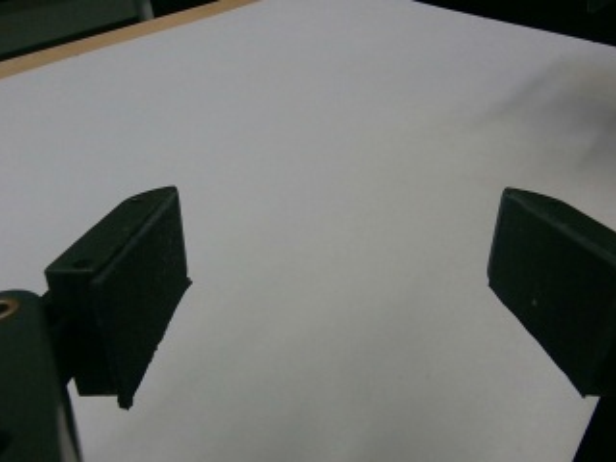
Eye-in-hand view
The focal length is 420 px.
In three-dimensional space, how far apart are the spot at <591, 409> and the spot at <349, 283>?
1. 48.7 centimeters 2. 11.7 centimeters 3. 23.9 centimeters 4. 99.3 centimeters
2
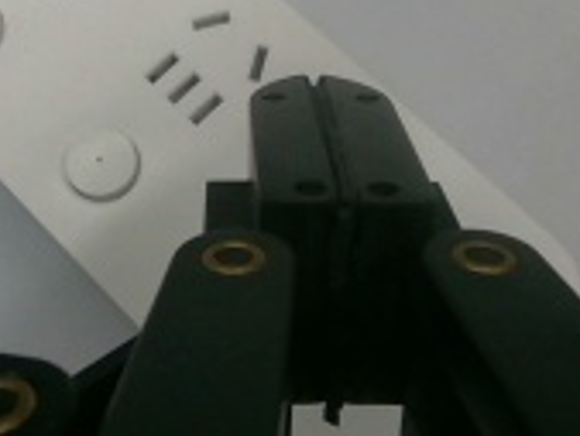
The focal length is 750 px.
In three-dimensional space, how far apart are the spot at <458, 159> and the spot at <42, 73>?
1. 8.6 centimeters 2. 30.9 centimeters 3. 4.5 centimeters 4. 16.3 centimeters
1
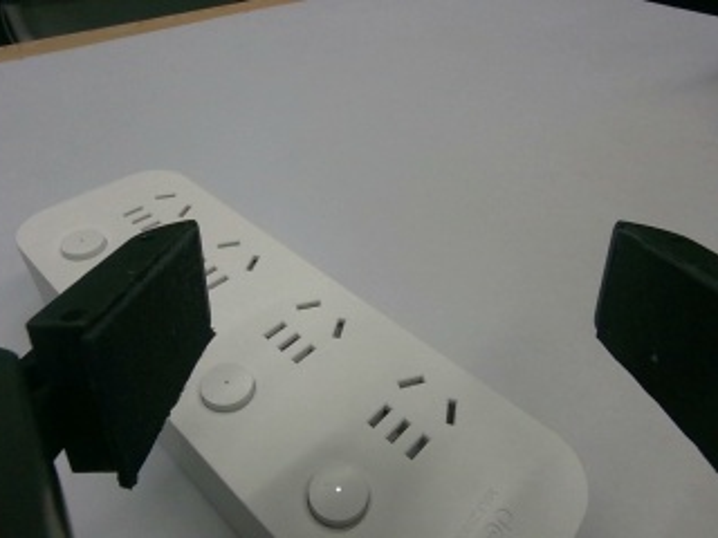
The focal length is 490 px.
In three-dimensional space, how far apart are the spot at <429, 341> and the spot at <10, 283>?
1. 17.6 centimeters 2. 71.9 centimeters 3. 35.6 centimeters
1
